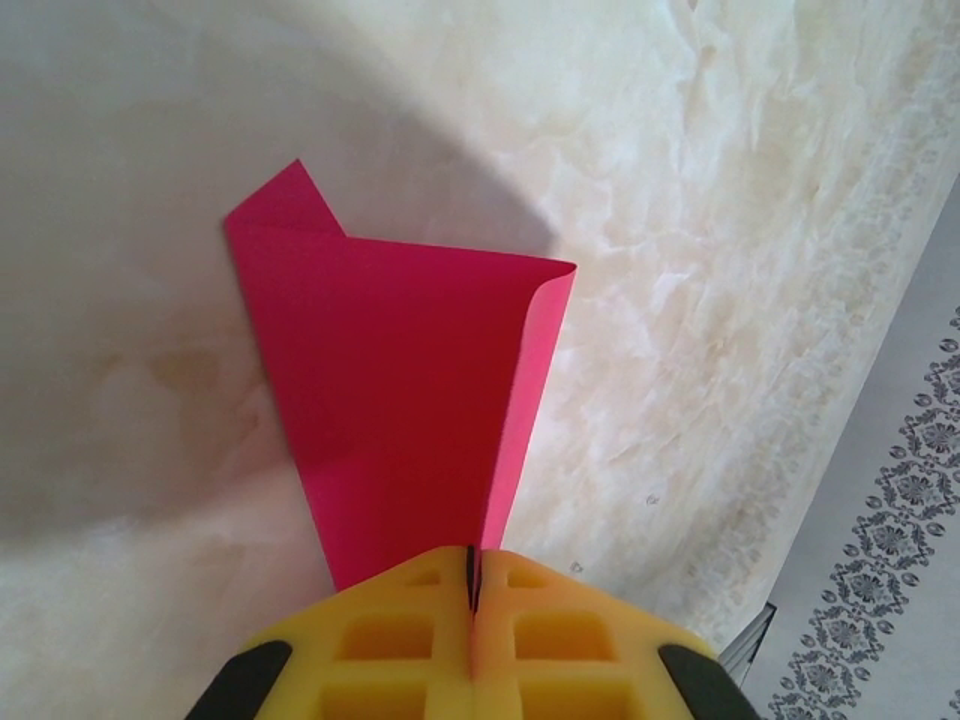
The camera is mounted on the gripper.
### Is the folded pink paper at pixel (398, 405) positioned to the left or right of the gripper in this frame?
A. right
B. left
B

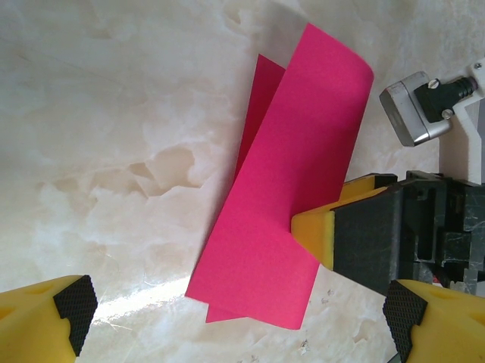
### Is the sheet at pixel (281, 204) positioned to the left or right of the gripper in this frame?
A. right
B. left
A

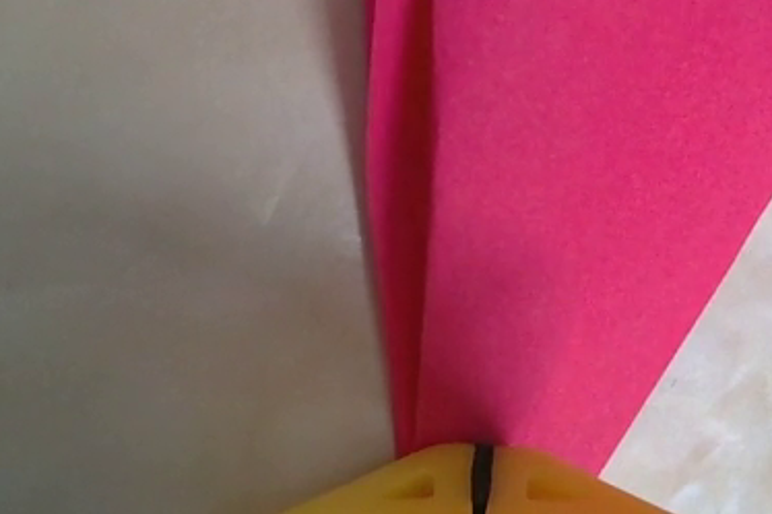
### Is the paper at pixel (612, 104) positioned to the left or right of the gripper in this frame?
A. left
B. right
B

